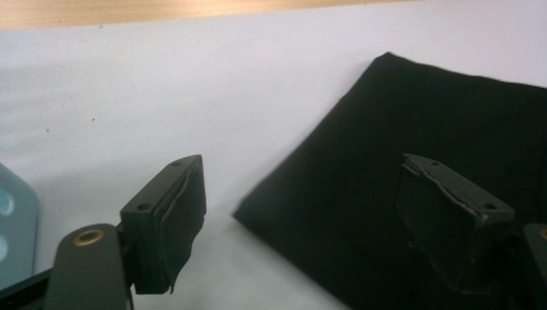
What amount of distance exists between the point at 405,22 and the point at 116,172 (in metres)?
0.236

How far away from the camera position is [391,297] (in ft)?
0.309

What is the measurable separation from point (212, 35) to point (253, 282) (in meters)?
0.155

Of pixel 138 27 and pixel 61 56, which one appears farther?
pixel 138 27

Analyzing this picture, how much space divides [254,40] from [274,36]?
0.58 inches

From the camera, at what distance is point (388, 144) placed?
0.512 ft

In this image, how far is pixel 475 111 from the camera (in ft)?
0.584

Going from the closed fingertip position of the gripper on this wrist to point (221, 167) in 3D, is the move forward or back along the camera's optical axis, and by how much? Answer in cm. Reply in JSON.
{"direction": "forward", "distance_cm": 2.2}

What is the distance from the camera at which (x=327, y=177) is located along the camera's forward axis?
140 mm

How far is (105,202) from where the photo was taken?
0.392ft

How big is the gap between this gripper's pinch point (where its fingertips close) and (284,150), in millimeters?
34

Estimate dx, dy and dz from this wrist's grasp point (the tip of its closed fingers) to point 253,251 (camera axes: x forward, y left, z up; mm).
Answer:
(3, 18, -33)

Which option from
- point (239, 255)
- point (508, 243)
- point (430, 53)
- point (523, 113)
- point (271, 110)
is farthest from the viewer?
point (430, 53)

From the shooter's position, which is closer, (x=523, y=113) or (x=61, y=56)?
(x=61, y=56)

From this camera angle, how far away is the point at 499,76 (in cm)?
20.4

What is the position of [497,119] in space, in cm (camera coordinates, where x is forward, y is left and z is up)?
(17.7, -14.2, 2.3)

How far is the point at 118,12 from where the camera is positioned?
21.9 cm

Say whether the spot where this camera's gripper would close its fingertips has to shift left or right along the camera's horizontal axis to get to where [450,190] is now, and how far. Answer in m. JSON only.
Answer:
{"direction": "right", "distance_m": 0.036}

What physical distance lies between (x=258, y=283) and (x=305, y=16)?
19.1 centimetres

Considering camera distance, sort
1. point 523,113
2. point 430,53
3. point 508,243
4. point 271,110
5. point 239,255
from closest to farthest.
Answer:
point 508,243 < point 239,255 < point 271,110 < point 523,113 < point 430,53

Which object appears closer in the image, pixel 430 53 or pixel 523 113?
pixel 523 113

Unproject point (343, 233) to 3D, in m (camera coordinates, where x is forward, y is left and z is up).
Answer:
(0.107, -0.027, -0.030)

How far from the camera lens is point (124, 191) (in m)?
0.123

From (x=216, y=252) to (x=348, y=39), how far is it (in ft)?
0.567

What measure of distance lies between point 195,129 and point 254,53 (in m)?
0.071

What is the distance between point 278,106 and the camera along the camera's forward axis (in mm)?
161

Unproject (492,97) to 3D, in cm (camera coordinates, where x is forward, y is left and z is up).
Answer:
(18.6, -14.6, 3.9)
